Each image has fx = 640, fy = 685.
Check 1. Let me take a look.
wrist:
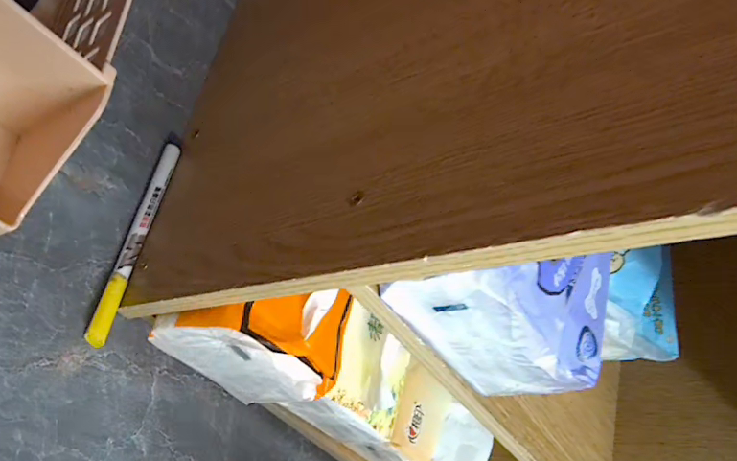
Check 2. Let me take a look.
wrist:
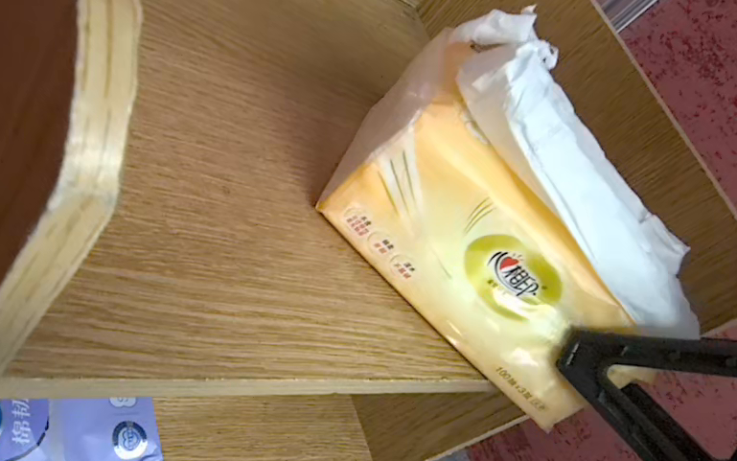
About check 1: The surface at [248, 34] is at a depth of 45.0 cm.
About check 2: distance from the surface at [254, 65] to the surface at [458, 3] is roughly 20.0 cm
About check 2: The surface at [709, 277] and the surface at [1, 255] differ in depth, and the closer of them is the surface at [1, 255].
